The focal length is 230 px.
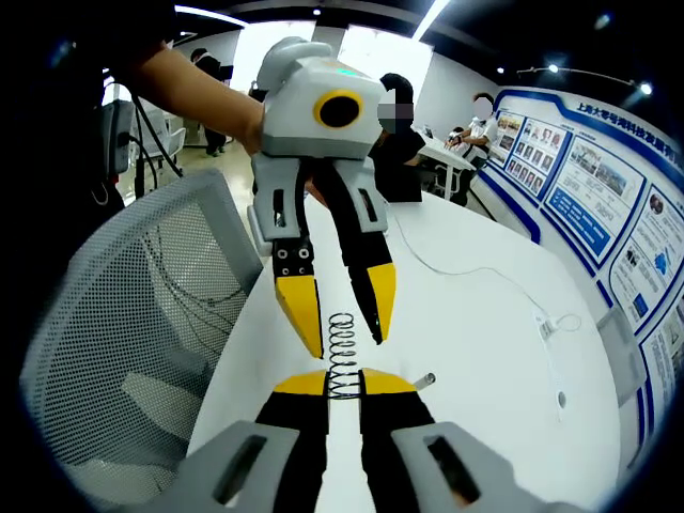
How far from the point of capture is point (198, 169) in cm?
217.4

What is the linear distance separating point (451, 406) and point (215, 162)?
3.212 m

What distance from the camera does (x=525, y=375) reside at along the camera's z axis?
0.872 ft

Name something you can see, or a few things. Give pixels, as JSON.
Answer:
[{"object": "spring", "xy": [342, 358]}]

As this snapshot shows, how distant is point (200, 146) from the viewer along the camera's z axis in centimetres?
268.7

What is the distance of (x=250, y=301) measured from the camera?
0.273 metres

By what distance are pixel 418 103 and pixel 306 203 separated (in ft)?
14.643

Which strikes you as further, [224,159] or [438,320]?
[224,159]

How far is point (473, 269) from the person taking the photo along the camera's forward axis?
1.473 ft

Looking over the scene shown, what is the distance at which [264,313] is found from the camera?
0.871 feet

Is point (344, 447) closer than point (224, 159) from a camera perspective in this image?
Yes

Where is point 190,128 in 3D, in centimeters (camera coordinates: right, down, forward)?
(-253.2, -222.2, 253.1)

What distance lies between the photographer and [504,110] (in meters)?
2.654

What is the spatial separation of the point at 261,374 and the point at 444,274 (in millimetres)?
361

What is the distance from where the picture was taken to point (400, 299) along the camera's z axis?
337 mm

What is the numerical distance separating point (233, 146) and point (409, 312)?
3.761m

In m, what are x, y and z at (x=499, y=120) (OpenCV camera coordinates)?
(2.924, -2.749, 2.875)

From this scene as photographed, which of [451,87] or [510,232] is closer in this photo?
[510,232]
